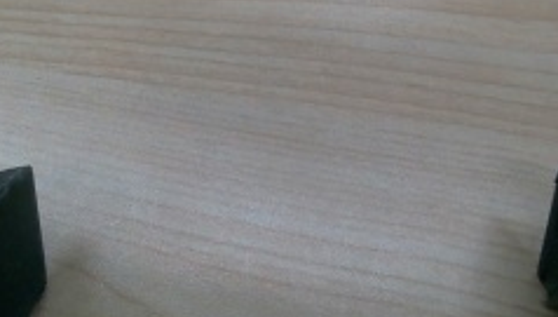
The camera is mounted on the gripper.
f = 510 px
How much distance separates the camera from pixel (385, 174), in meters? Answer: 0.108
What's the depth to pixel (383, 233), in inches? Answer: 4.0
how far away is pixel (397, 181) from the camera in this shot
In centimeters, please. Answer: 10.7
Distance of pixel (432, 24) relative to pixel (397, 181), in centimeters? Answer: 4.4
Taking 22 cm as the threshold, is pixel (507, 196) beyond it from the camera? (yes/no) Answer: no
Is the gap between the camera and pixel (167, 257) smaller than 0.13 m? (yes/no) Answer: yes
